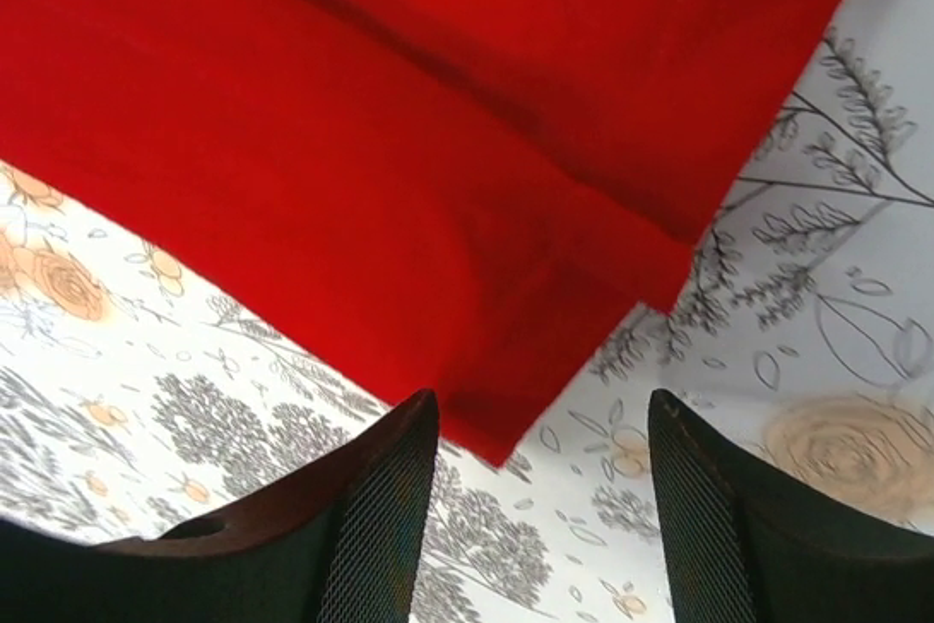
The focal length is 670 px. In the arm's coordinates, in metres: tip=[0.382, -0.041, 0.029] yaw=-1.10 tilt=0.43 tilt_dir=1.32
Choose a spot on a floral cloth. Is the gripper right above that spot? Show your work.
Floral cloth: at (876, 327)
Going straight down, the gripper lands at: (553, 381)
Offset right in the picture ≈ 0.064 m
Offset up in the picture ≈ 0.025 m
Picture right, in the arm's axes = (cos(yaw), sin(yaw)) = (cos(-1.10), sin(-1.10)) = (0.454, -0.891)
Picture up, in the arm's axes = (-sin(yaw), cos(yaw)) = (0.891, 0.454)
Move = offset right × picture right + offset up × picture up = 0.064 × (0.454, -0.891) + 0.025 × (0.891, 0.454) = (0.051, -0.046) m
Target = tip + move = (0.382, -0.041) + (0.051, -0.046) = (0.433, -0.087) m
Length of the move = √(0.051² + (-0.046)²) = 0.069 m
Lined up (within 0.02 m)? 0.069 ≥ 0.02, so no
